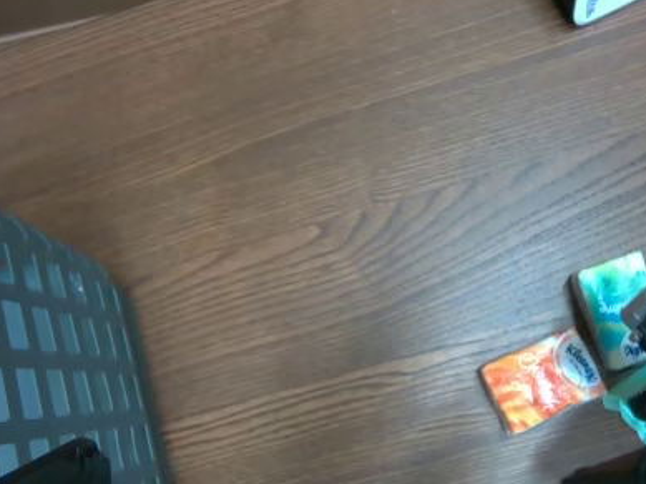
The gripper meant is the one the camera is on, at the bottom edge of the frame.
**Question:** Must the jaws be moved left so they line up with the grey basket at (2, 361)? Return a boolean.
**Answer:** true

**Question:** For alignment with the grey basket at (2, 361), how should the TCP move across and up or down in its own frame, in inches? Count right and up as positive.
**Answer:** (-7.3, -2.9)

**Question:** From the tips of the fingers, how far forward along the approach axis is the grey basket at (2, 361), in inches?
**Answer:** 5.5

